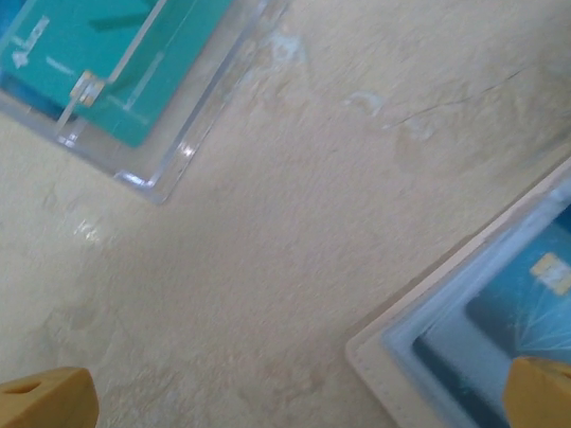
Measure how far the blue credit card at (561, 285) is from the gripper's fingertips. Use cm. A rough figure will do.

Approx. 9 centimeters.

